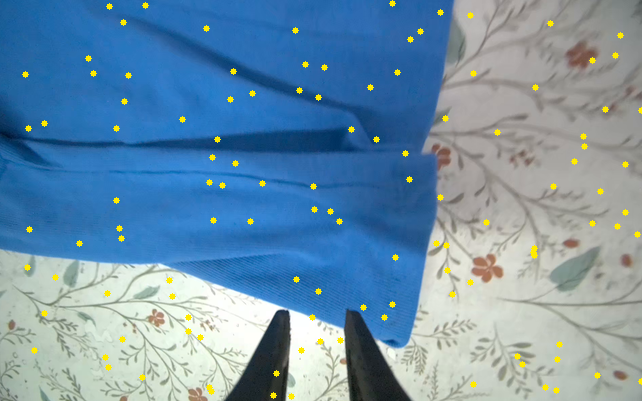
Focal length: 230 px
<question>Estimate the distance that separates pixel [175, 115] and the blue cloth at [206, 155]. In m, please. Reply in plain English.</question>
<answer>Taking depth into account, pixel [175, 115] and the blue cloth at [206, 155] are 0.035 m apart.</answer>
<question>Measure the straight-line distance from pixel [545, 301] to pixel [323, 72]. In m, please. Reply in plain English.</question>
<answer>distance from pixel [545, 301] to pixel [323, 72] is roughly 0.198 m</answer>
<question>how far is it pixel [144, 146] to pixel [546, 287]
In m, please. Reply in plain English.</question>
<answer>In the real scene, pixel [144, 146] and pixel [546, 287] are separated by 0.279 m, point to point.</answer>
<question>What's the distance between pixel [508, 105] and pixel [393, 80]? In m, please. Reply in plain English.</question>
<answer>Pixel [393, 80] lies at a distance from pixel [508, 105] of about 0.070 m.</answer>
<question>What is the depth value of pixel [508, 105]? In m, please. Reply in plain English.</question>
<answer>The camera is separated from pixel [508, 105] by 0.137 m.</answer>
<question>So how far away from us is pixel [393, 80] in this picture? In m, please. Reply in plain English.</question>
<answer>Pixel [393, 80] lies at roughly 0.141 m from the camera.</answer>
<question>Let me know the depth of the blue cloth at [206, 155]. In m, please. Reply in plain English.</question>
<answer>Relative to the camera, the blue cloth at [206, 155] sits at a depth of 0.139 m.</answer>
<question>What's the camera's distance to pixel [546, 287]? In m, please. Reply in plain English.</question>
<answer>From the lens, pixel [546, 287] is about 0.148 m away.</answer>
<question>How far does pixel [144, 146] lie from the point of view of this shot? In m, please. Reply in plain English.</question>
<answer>The range from the camera to pixel [144, 146] is 0.152 m.</answer>
